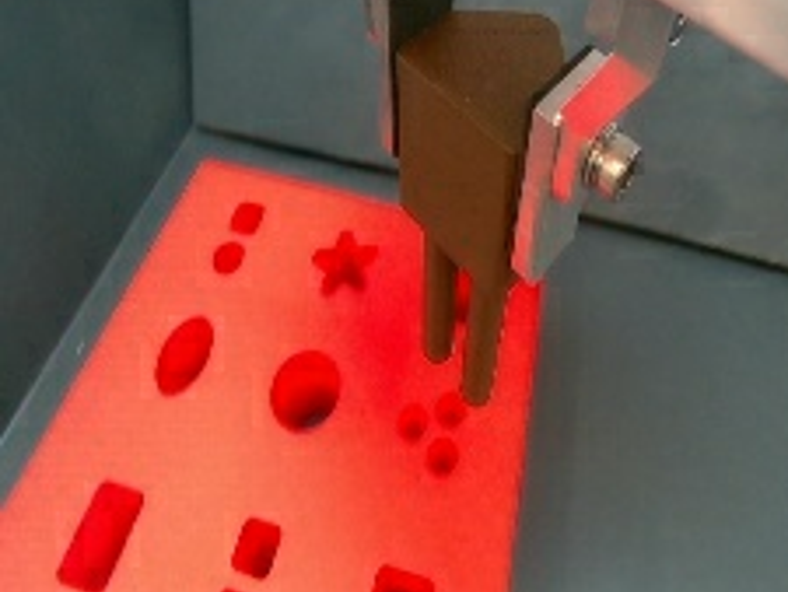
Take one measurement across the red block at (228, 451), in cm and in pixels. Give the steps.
Physical size ~ 23.1 cm
Edges: (45, 431), (515, 484)
Size in pixels = sqrt((515 - 45)**2 + (484 - 431)**2) = 473 px
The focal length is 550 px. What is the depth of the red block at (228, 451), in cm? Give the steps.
Distance = focal length * physical size / size in pixels = 550 * 23.1 / 473 = 26.9 cm
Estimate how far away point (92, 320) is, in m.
0.359
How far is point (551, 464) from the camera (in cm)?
31.9
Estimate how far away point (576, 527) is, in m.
0.302
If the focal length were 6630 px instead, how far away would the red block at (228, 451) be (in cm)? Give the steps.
Distance = focal length * physical size / size in pixels = 6630 * 23.1 / 473 = 323.8 cm
